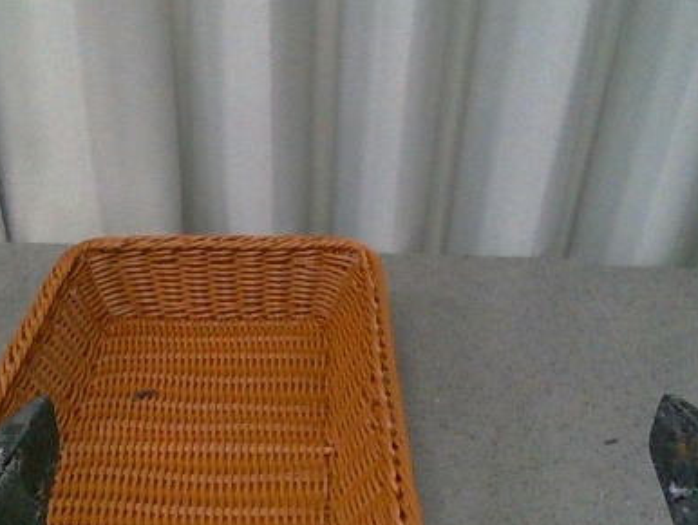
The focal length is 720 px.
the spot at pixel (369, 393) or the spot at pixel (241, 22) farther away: the spot at pixel (241, 22)
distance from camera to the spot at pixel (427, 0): 58.9 centimetres
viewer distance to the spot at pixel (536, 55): 62.0 centimetres
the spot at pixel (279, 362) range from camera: 52.3 centimetres
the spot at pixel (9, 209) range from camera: 67.2 centimetres
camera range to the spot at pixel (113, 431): 45.6 centimetres
